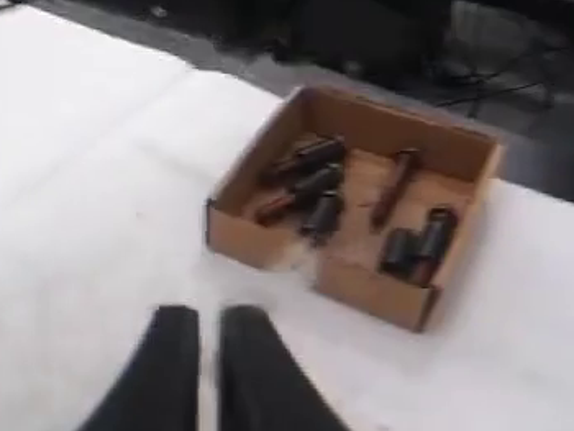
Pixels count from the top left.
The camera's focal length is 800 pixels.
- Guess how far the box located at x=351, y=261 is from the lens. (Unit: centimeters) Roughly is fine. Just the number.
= 49
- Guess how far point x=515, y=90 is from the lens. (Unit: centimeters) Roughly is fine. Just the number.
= 205
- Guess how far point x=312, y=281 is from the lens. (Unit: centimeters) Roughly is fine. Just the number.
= 51
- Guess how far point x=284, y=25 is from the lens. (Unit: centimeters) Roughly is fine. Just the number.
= 40
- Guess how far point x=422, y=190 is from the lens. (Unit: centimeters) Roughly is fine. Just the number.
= 59
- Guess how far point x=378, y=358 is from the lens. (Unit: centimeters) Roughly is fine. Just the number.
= 48
